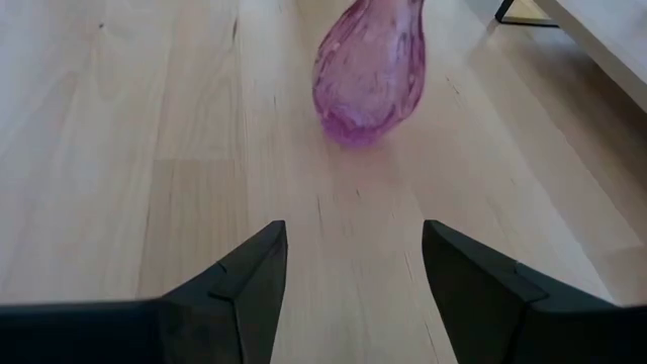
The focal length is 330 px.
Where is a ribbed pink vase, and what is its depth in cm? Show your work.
Location: (369, 64)
Edges: (313, 73), (425, 73)
Size in the image = 425 − 313 = 112 px
Real size ≈ 5.9 cm
Distance from the camera = focal length × real size / size in the image = 330 × 5.9 / 112 = 17.4 cm
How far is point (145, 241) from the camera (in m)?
0.15
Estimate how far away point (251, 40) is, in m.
0.24
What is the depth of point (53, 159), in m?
0.16
